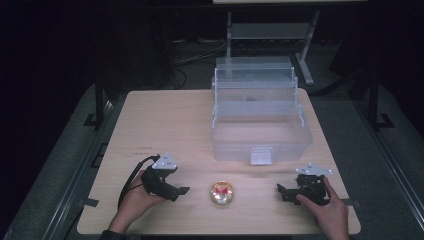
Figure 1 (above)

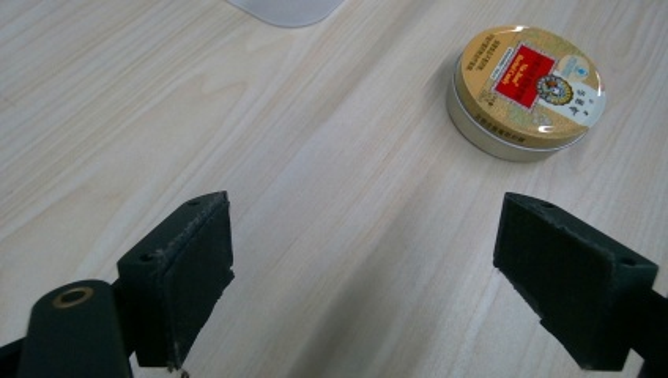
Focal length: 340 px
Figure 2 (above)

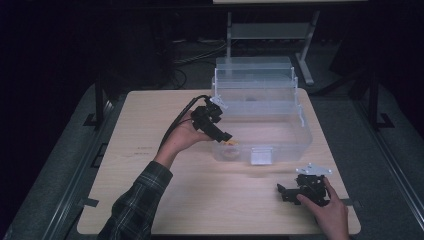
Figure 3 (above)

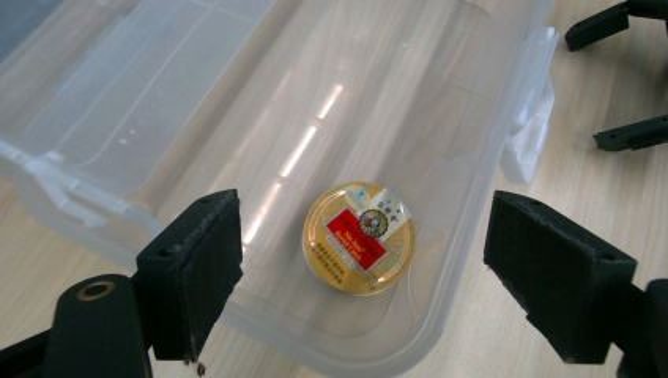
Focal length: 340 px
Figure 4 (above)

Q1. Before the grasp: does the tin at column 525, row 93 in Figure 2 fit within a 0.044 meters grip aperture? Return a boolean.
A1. false

